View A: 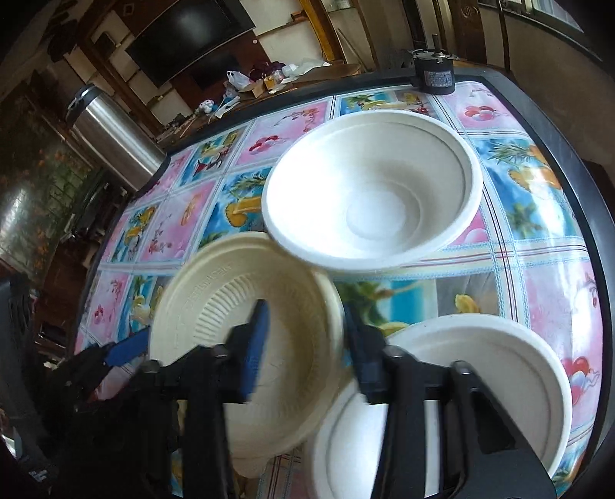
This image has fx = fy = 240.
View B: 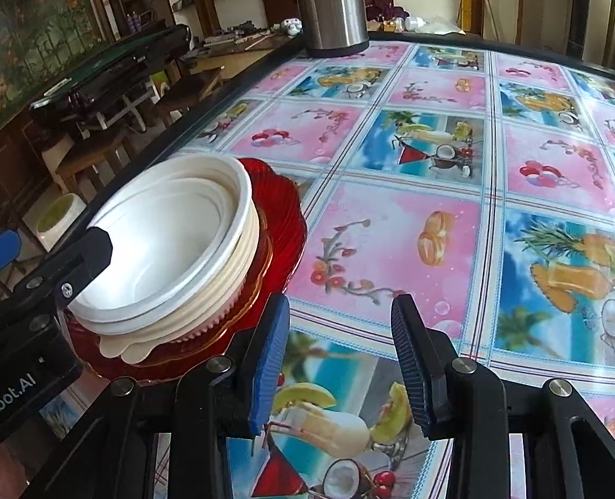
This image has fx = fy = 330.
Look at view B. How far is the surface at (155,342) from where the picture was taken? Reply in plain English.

Relative to the camera, the surface at (155,342) sits at a depth of 16.3 cm.

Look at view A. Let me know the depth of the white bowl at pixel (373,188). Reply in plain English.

Measured from the camera, the white bowl at pixel (373,188) is 19.7 cm away.

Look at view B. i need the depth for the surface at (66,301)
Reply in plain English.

In camera coordinates, the surface at (66,301) has a depth of 9.4 cm.

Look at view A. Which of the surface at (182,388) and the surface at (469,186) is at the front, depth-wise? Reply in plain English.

In the depth comparison of the surface at (182,388) and the surface at (469,186), the closer one is the surface at (182,388).

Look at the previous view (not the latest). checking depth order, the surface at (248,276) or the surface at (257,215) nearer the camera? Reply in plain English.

When the surface at (248,276) and the surface at (257,215) are compared by distance to the camera, the closer is the surface at (248,276).

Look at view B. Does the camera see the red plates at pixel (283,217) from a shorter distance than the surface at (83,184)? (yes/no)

yes

